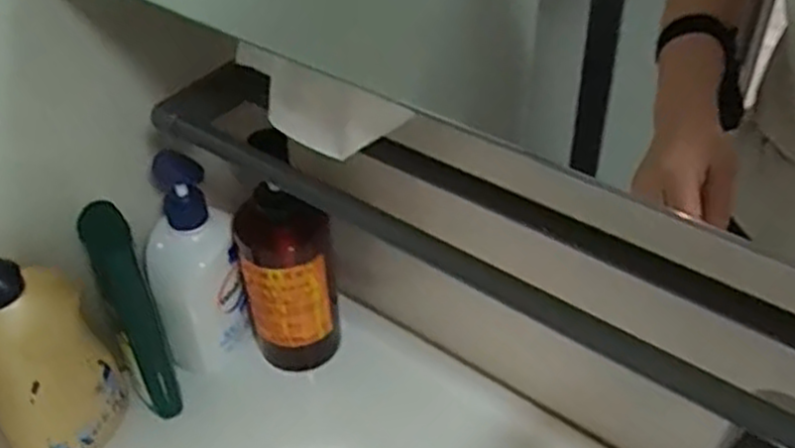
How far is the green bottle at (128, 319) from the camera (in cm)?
57.9
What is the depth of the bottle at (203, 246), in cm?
60.8
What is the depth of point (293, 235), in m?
0.574
